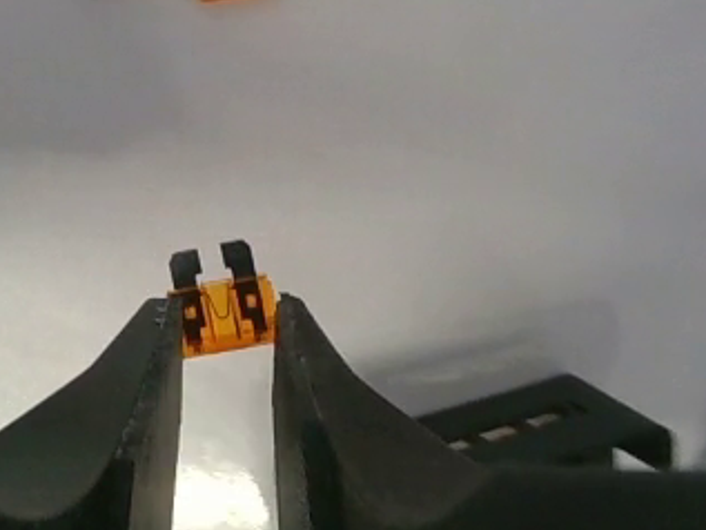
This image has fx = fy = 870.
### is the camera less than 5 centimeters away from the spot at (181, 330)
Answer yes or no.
no

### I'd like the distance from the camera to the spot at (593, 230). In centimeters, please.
Estimated at 23.2 centimeters.

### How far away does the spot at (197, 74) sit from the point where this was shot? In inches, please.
Looks like 7.1 inches.

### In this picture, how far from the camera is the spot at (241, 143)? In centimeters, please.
18.8 centimeters.

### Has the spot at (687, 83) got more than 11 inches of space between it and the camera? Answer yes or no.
no

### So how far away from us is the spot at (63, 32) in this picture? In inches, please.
Roughly 6.6 inches from the viewpoint.

